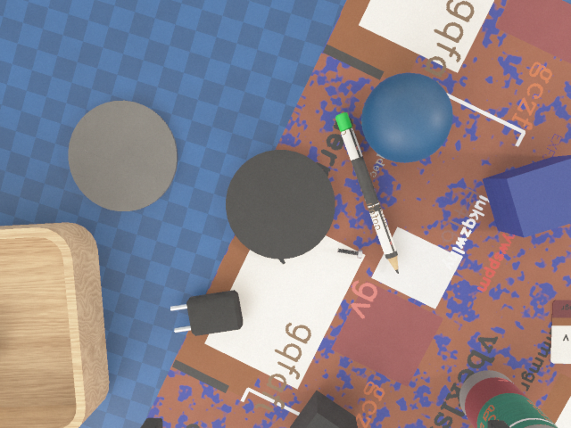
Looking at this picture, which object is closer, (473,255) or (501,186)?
(501,186)

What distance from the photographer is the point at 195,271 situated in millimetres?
415

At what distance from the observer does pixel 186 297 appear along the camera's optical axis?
418mm

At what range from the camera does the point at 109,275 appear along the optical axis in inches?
16.51

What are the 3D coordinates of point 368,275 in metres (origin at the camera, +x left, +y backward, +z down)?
(-0.070, -0.408, 0.052)

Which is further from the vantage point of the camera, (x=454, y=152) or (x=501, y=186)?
(x=454, y=152)

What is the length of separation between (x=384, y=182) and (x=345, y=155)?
0.040 meters

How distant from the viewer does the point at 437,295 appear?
40.6 cm

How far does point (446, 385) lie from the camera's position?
411mm

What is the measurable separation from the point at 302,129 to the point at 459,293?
19.0 cm

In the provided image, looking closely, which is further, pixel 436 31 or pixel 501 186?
pixel 436 31

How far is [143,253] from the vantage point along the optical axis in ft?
1.367

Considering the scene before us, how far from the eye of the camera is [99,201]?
1.348 ft

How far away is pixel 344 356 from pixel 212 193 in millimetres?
180

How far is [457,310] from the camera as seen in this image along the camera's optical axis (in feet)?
1.334

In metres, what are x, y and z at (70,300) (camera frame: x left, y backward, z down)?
(0.168, -0.375, 0.067)

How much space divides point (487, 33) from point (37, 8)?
373mm
